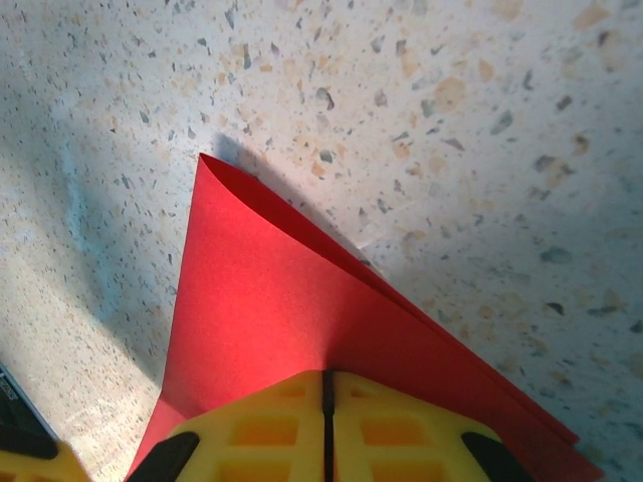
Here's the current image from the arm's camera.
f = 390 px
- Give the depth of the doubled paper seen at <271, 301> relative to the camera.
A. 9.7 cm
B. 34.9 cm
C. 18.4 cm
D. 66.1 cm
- A. 9.7 cm
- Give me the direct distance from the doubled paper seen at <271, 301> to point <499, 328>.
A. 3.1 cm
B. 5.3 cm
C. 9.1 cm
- B. 5.3 cm
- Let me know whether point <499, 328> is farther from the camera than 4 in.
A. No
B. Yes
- A. No
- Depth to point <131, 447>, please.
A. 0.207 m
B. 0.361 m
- A. 0.207 m
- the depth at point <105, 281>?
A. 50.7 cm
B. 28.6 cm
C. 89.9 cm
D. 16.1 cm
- D. 16.1 cm
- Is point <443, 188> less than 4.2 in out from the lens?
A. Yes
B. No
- A. Yes
